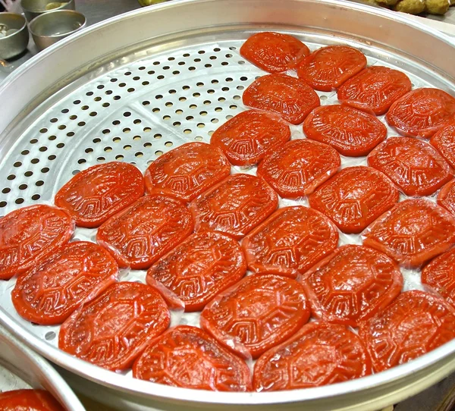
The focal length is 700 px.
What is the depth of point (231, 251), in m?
0.661
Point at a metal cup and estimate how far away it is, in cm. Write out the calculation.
Pixel: (55, 26)
Edges: (32, 35), (84, 16)
Apparent size = sqrt((84 - 32)^2 + (35 - 16)^2) = 55 px
Real size: about 7.3 cm
Distance = focal length * real size / apparent size = 700 * 7.3 / 55 = 92.9 cm
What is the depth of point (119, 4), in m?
1.038
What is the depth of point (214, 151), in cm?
72.7
